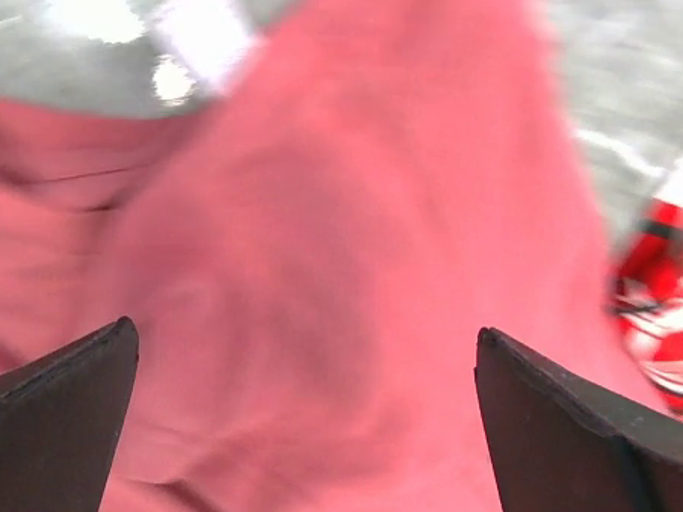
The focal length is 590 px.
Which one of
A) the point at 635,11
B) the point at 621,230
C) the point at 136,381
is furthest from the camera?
the point at 621,230

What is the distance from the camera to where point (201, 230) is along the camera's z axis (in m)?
0.228

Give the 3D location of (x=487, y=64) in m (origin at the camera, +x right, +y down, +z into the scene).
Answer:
(0.061, -0.081, 0.251)

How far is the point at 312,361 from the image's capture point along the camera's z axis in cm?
26.1

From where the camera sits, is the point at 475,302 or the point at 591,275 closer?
the point at 475,302

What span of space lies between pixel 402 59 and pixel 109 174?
0.121m

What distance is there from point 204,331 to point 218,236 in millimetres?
40

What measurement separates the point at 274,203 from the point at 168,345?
0.234 feet

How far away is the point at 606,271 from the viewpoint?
0.306 metres

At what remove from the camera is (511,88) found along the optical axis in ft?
0.846

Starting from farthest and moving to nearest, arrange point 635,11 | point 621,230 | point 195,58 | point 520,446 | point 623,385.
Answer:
point 623,385
point 621,230
point 635,11
point 195,58
point 520,446

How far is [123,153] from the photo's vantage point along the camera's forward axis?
0.691ft

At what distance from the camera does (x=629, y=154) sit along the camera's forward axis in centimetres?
29.1

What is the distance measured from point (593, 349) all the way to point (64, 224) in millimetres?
266

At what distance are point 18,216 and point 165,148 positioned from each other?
56mm

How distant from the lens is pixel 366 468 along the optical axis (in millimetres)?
289

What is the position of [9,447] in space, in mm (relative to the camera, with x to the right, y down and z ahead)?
(-52, 30, 89)

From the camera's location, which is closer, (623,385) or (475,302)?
(475,302)

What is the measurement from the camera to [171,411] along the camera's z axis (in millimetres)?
244

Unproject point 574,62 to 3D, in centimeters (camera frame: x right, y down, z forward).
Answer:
(10.4, -8.6, 26.6)

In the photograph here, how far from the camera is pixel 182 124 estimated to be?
8.46 inches

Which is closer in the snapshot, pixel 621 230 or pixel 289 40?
pixel 289 40

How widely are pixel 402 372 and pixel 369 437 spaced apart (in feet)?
0.119
